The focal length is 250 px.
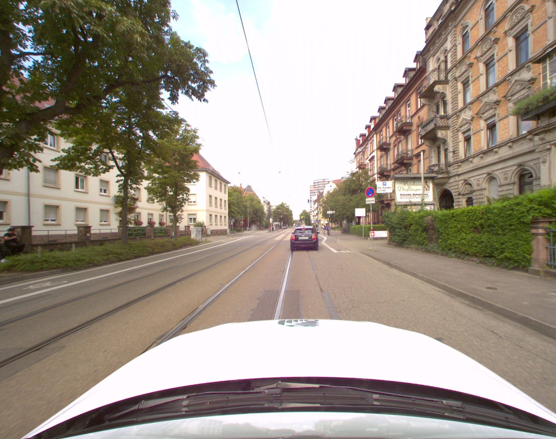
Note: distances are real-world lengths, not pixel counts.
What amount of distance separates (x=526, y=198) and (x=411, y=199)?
10156mm

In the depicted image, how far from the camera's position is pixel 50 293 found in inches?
259

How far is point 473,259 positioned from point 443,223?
2056 mm

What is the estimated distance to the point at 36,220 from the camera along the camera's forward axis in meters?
20.4

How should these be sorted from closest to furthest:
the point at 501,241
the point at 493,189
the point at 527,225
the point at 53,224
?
1. the point at 527,225
2. the point at 501,241
3. the point at 493,189
4. the point at 53,224

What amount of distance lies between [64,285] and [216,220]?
36.7m

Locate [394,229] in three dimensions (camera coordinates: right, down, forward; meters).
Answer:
(7.48, 0.63, 15.53)

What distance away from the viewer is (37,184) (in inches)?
809

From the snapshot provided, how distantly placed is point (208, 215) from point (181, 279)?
33.1 meters

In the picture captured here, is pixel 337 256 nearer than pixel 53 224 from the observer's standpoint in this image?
Yes

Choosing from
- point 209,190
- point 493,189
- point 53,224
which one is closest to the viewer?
point 493,189

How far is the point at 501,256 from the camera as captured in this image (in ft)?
23.3

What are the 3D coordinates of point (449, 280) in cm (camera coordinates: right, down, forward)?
(444, 155, 615)

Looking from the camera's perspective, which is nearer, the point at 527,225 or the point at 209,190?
the point at 527,225

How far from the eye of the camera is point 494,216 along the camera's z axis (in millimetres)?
7171

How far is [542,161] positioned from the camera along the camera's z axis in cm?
970

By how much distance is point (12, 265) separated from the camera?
9438 millimetres

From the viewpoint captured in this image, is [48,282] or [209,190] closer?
[48,282]

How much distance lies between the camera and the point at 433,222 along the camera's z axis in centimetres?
1098

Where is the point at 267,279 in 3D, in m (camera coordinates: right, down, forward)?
(-0.28, 1.70, 7.19)

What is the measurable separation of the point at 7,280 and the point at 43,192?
16823 millimetres

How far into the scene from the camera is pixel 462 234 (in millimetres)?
8808

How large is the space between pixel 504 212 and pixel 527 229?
0.75 m
